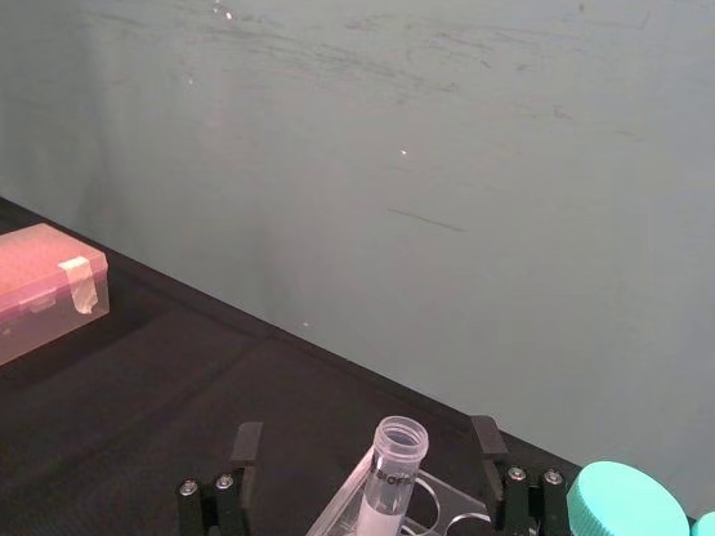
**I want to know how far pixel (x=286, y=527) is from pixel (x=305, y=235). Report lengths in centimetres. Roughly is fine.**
Estimated: 59 centimetres.

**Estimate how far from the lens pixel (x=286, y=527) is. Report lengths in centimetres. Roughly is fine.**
It's 28 centimetres away.

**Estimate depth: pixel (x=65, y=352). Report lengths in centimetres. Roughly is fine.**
About 36 centimetres.

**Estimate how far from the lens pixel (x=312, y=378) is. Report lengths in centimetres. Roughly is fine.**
38 centimetres or so.

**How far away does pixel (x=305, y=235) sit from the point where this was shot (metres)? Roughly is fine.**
The depth is 0.83 metres.

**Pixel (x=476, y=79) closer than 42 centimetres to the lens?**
No.

